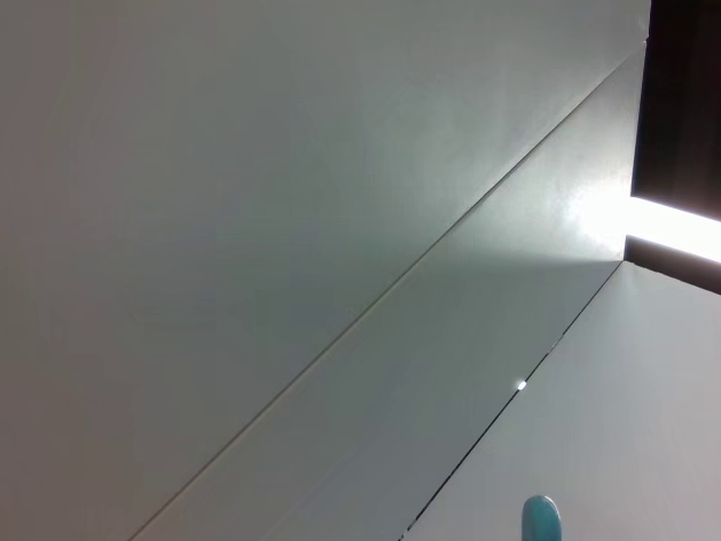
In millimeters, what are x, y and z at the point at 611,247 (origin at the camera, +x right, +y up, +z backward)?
(411, 39, -1155)

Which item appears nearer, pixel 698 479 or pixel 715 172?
pixel 698 479

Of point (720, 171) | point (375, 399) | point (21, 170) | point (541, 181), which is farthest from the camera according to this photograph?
point (720, 171)

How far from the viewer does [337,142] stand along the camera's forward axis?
55.7 cm

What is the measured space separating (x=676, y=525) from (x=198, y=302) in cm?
68.1

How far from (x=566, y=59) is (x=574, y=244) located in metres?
0.314

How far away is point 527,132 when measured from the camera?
2.611 feet

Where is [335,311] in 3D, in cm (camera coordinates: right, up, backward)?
(-2.3, -3.7, -63.2)

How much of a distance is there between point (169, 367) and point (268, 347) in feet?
0.321

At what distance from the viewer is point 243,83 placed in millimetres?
466

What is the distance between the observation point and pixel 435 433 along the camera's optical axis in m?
0.887

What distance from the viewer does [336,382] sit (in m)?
0.674

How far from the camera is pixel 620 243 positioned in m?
1.188

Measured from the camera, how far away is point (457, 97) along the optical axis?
664 mm

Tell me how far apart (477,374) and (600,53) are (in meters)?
0.431

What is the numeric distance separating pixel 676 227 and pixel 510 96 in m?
2.263

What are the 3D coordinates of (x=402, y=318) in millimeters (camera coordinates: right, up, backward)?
(44, -50, -728)

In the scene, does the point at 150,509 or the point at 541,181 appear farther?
the point at 541,181

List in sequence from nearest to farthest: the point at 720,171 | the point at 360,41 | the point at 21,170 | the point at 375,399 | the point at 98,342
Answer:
the point at 21,170 → the point at 98,342 → the point at 360,41 → the point at 375,399 → the point at 720,171

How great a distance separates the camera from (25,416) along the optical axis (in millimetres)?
431

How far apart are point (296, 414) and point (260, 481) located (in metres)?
0.068

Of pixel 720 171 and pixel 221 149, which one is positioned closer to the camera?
pixel 221 149

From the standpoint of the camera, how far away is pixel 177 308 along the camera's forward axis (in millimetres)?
491
